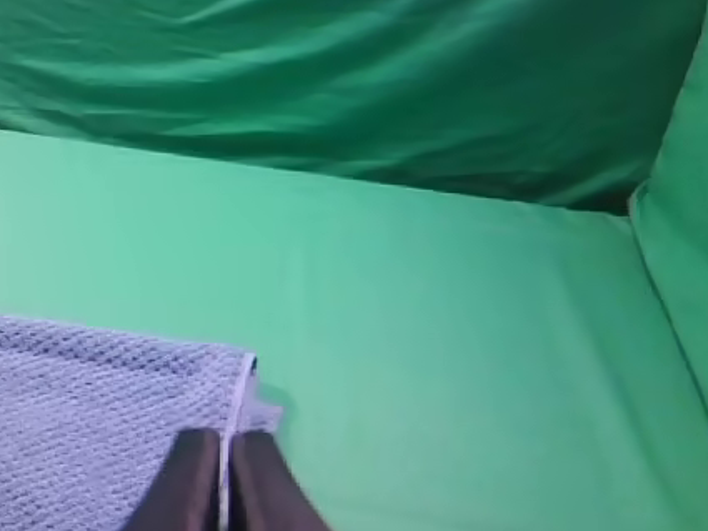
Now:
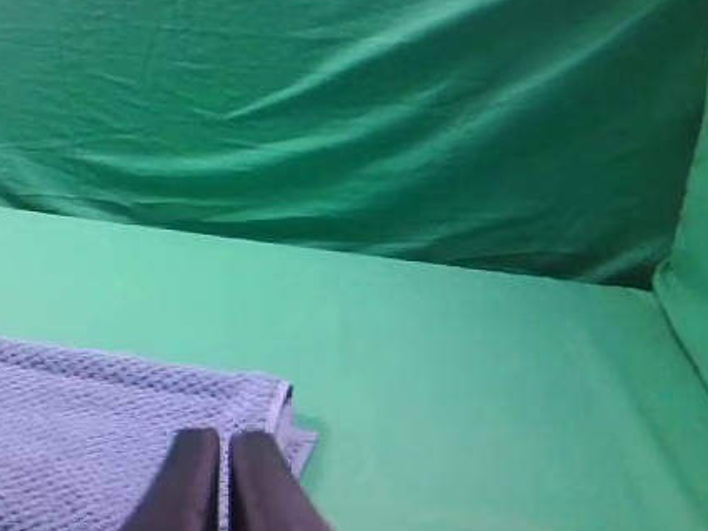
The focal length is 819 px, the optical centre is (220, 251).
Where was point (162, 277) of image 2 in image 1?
[117, 209]
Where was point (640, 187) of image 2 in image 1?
[624, 105]
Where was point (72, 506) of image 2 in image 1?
[32, 518]
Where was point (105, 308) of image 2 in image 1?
[57, 252]
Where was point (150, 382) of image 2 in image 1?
[108, 357]
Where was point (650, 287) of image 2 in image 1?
[625, 211]
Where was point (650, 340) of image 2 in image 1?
[621, 276]
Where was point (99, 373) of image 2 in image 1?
[53, 348]
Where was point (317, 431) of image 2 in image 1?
[282, 405]
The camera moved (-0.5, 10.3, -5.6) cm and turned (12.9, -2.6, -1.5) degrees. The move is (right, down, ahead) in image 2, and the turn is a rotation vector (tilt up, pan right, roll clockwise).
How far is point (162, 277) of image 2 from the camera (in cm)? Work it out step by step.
Match in image 1: (117, 209)
Lens distortion: small
Without the rotation = (117, 209) rotated by (-12.9, 2.6, 1.5) degrees = (152, 392)
Shift in y = 392 - 277 = 115 px
Pixels from centre = 392 - 251 = 141 px
Depth = (focal length * move down - pixels from centre * move ahead) / shift = (819 * 10.3 - 141 * (-5.6)) / 115 = (8435.7 - (-789.6)) / 115 = 9225.3 / 115 = 80.2 cm
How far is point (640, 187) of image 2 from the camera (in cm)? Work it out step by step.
Match in image 1: (624, 105)
Lens distortion: small
Without the rotation = (624, 105) rotated by (-12.9, 2.6, 1.5) degrees = (667, 301)
Shift in y = 301 - 187 = 114 px
Pixels from centre = 301 - 251 = 50 px
Depth = (focal length * move down - pixels from centre * move ahead) / shift = (819 * 10.3 - 50 * (-5.6)) / 114 = (8435.7 - (-280)) / 114 = 8715.7 / 114 = 76.5 cm
